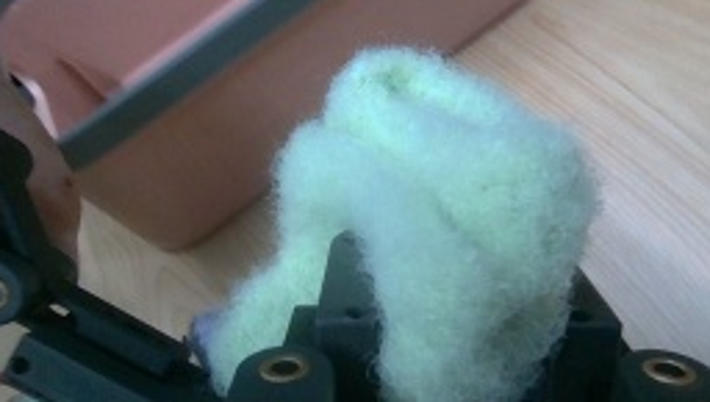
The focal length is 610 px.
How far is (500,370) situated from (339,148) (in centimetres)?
3.7

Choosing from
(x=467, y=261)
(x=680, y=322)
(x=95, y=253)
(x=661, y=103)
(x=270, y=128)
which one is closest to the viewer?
(x=467, y=261)

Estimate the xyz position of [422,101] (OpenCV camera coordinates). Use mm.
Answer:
(10, -14, 85)

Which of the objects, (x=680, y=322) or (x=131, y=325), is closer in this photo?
(x=131, y=325)

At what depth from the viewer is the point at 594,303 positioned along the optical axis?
81 millimetres

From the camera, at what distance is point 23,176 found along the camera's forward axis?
107 millimetres

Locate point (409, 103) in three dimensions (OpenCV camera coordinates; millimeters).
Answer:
(8, -13, 84)

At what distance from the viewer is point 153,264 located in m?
0.30

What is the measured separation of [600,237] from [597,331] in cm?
15.7

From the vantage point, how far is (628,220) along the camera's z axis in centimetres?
22.0

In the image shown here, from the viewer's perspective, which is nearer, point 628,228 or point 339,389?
point 339,389

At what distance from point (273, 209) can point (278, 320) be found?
201mm

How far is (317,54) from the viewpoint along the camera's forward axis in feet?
0.87

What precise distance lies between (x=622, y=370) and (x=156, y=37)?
397 millimetres

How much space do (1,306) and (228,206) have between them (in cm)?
19.6

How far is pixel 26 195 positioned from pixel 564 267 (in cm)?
8.9

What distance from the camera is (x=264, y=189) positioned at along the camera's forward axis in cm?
29.8

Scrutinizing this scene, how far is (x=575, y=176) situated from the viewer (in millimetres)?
72

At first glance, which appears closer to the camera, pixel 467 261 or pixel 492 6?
pixel 467 261

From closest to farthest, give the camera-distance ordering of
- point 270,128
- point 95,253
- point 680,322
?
point 680,322 → point 270,128 → point 95,253

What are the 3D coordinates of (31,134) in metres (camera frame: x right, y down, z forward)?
(-0.069, -0.014, 0.134)

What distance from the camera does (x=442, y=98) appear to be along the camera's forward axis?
8.5cm

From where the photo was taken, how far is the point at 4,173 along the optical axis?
102mm
